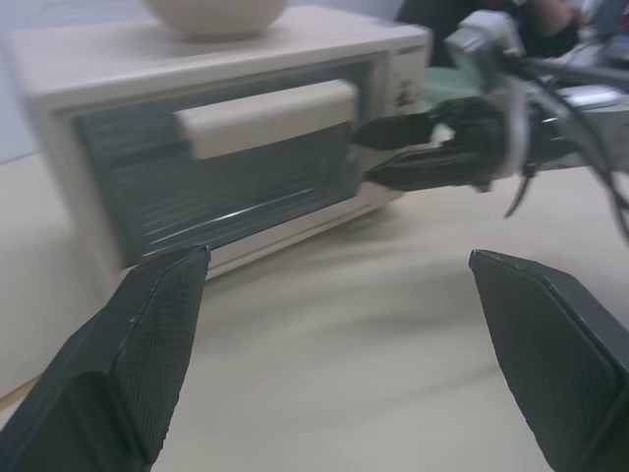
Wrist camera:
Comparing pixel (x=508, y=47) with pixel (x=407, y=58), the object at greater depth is pixel (x=407, y=58).
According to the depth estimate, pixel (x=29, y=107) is 19.8cm from the camera.
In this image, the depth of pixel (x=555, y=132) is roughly 26.0cm.
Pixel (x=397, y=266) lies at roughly 35.3cm from the camera.
